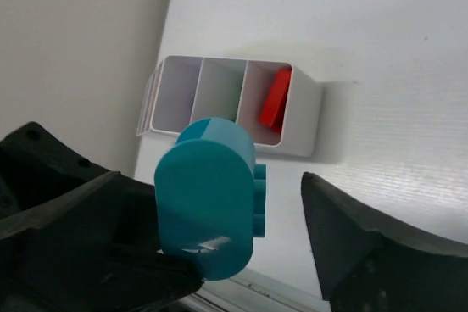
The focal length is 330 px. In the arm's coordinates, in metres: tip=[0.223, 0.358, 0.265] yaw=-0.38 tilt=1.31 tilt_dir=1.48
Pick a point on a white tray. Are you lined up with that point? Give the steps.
White tray: at (305, 112)
Going straight down, the gripper lands at: (412, 216)
Error right in the picture ≈ -0.079 m
Error up in the picture ≈ 0.117 m
Picture right, in the arm's axes = (cos(yaw), sin(yaw)) = (cos(-0.38), sin(-0.38)) = (0.929, -0.371)
Picture up, in the arm's axes = (-sin(yaw), cos(yaw)) = (0.371, 0.929)
Move = error right × picture right + error up × picture up = -0.079 × (0.929, -0.371) + 0.117 × (0.371, 0.929) = (-0.030, 0.138) m
Goal = tip + move = (0.223, 0.358) + (-0.030, 0.138) = (0.193, 0.496) m
Length of the move = √((-0.030)² + 0.138²) = 0.141 m
Lined up (within 0.02 m)? 0.141 ≥ 0.02, so no
